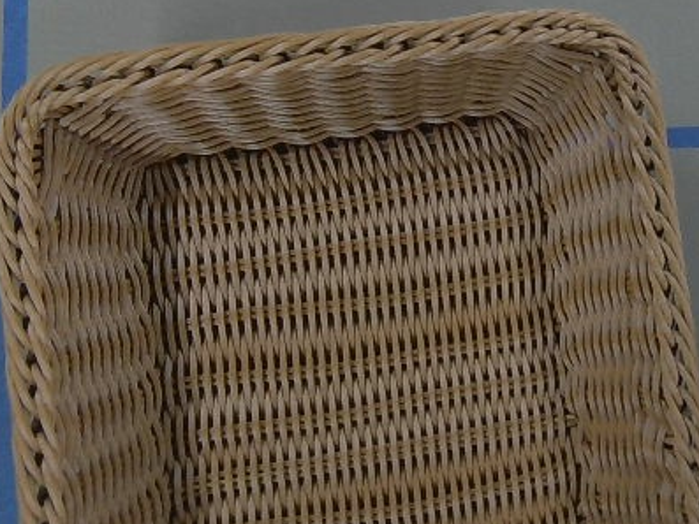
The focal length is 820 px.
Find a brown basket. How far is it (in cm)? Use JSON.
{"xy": [344, 291], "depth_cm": 35.3}
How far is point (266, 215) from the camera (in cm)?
35.4
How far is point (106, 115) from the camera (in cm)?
31.6
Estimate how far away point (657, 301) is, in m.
0.313
